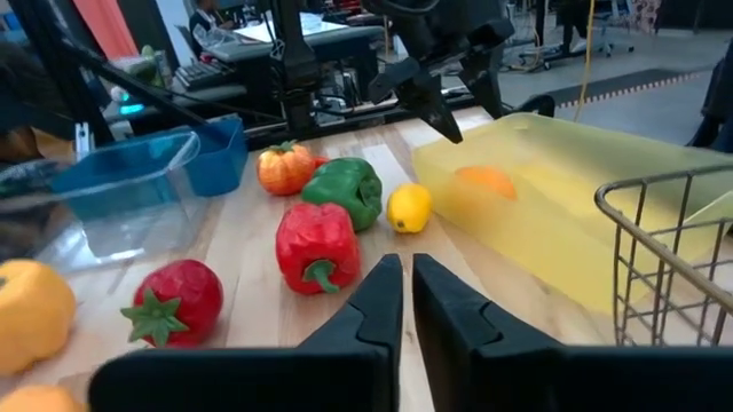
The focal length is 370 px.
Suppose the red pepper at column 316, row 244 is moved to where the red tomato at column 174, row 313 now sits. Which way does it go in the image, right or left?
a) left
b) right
a
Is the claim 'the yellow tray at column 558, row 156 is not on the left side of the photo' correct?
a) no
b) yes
b
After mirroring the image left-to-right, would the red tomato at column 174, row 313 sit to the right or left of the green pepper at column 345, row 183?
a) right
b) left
a
